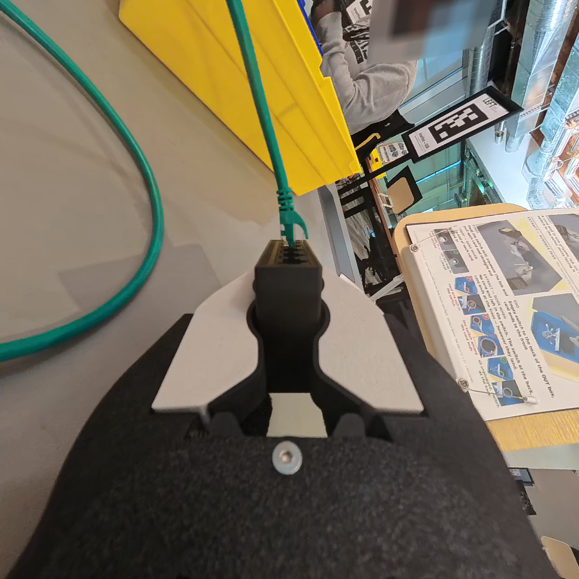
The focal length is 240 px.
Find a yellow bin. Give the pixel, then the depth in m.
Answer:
[238, 78], 0.224 m

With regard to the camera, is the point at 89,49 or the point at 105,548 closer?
the point at 105,548

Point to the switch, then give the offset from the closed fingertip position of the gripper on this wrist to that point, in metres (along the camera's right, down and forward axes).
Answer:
(288,291), offset (0.001, 0.010, -0.057)

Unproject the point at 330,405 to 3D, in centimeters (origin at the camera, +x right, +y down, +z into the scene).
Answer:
(1.2, 3.4, 7.2)

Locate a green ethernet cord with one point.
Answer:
(156, 197)

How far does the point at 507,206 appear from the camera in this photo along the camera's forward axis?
0.41 meters

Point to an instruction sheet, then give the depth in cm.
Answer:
[501, 297], 34.3 cm

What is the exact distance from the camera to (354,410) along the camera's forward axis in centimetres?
6.5

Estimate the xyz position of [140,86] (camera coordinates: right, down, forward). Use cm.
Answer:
(-11.1, -15.1, 18.1)

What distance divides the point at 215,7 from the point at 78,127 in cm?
14.0

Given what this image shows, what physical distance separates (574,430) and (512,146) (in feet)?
19.71

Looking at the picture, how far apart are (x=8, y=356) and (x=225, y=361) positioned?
0.07 metres

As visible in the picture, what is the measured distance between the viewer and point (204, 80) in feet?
0.73

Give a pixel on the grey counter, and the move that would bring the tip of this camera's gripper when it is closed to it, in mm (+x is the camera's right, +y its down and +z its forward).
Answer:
[78, 203], offset (-104, -33, -22)

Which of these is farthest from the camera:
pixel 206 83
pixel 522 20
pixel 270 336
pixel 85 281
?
pixel 522 20

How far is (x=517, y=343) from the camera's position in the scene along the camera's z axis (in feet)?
1.05

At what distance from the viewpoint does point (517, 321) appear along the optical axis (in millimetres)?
331

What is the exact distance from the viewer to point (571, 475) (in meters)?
4.21

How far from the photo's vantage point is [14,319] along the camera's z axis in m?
0.09

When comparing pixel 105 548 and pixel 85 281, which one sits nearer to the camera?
pixel 105 548

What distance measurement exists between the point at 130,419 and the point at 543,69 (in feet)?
17.59

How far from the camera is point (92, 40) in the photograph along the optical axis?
15.8 cm
